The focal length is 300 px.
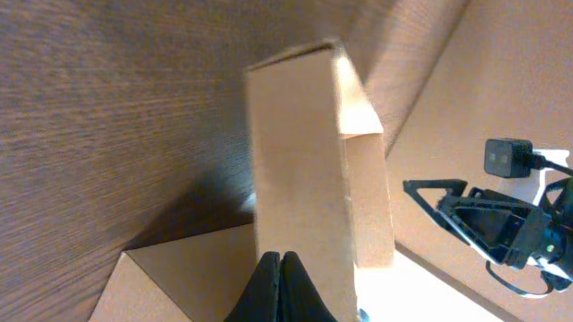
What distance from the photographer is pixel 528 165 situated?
0.33m

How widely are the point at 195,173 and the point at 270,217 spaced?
56 mm

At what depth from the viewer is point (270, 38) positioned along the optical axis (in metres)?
0.16

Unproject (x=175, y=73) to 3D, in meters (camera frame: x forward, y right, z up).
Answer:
(0.125, -0.047, 0.037)

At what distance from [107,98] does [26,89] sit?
0.02 metres

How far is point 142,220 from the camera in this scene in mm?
153

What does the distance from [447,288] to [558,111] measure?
518 mm

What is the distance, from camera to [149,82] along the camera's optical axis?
0.12 m

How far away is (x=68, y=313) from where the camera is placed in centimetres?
14.3

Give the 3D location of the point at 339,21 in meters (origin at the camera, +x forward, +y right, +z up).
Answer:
(0.218, 0.039, 0.102)

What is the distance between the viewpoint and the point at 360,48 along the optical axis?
278 mm

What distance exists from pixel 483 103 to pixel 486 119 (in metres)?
0.04

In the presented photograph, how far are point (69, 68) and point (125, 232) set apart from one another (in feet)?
0.28

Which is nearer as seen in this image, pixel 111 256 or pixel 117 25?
pixel 117 25

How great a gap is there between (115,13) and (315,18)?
0.420 ft

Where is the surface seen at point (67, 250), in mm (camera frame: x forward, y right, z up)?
(125, -93, -38)

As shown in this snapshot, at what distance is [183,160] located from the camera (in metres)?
0.16

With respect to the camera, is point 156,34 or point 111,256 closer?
point 156,34

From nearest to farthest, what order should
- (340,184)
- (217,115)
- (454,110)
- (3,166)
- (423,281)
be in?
(3,166), (340,184), (217,115), (454,110), (423,281)

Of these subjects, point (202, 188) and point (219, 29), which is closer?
point (219, 29)

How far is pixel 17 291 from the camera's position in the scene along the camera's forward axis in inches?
4.52

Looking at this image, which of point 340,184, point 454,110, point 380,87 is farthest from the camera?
point 454,110

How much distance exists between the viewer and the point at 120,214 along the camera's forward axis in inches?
5.47
